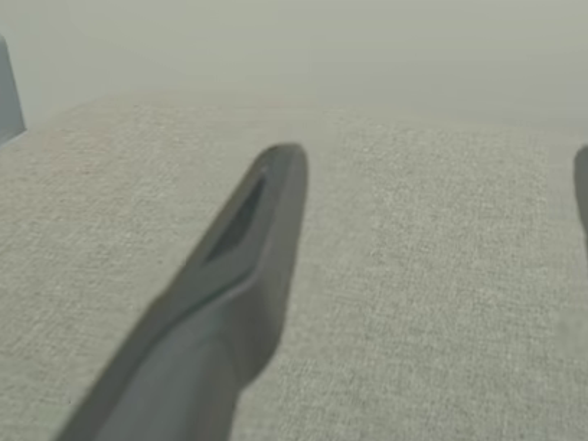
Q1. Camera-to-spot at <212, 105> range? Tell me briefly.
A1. I'd say 49.7 cm.

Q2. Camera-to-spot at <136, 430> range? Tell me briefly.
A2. I'd say 7.2 cm.

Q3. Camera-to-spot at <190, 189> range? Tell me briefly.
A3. I'd say 38.6 cm.

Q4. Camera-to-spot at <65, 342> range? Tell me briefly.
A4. I'd say 30.1 cm.

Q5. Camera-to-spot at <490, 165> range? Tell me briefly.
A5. I'd say 39.1 cm.

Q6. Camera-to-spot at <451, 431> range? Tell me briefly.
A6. I'd say 24.3 cm.

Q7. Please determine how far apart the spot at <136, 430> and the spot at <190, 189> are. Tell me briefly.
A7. About 31.8 cm apart.

